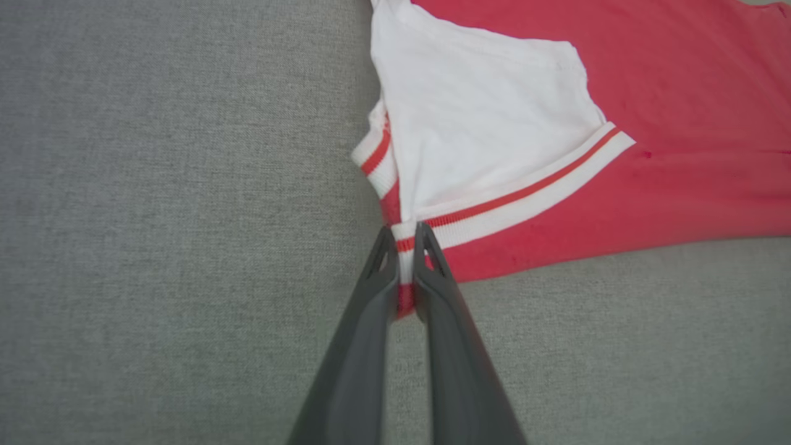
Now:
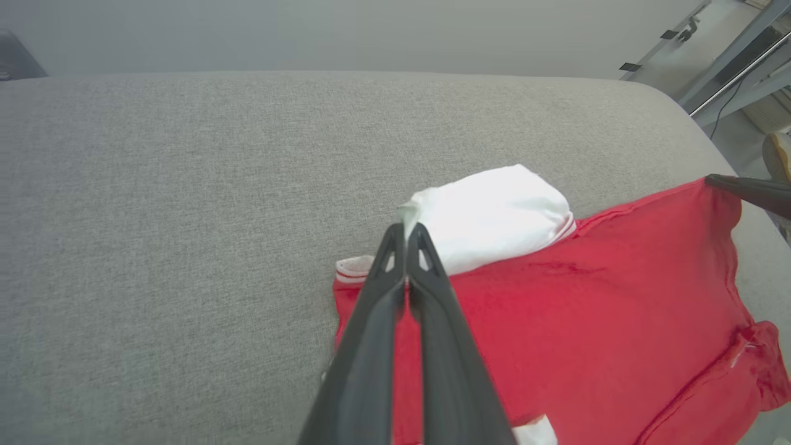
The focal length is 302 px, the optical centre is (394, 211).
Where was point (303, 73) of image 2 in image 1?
out of view
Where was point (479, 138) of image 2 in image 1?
out of view
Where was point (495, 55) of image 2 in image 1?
out of view
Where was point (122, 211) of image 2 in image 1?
out of view
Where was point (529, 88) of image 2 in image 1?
out of view
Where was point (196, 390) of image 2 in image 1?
[272, 34]
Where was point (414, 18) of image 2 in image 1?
out of view
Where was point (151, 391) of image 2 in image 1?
[228, 21]
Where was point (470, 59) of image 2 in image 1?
out of view
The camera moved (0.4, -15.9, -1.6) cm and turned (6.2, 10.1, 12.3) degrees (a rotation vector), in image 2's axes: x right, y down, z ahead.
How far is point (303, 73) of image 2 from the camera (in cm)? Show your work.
Match in image 1: out of view, so can't triangulate
Depth ≈ 31.6 cm
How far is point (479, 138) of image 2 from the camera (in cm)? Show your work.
Match in image 1: out of view, so can't triangulate
Depth ≈ 31.5 cm
